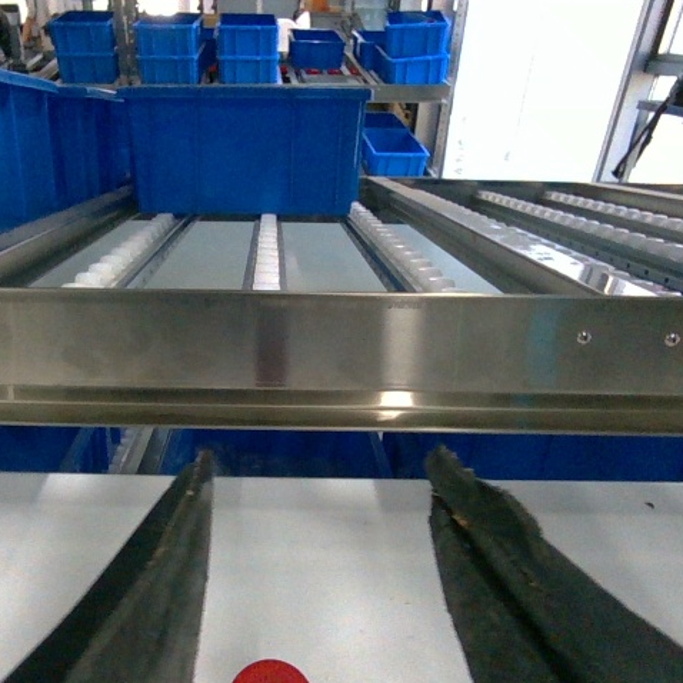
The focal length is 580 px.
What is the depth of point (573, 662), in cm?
6.1
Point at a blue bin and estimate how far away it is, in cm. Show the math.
Pixel: (216, 149)
Edges: (133, 149), (357, 151)
Size in the image = sqrt((357 - 133)^2 + (151 - 149)^2) = 224 px
Actual size: about 31.8 cm
Depth = focal length * actual size / size in the image = 580 * 31.8 / 224 = 82.3 cm
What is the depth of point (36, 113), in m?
0.69
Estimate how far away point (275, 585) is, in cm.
37.5
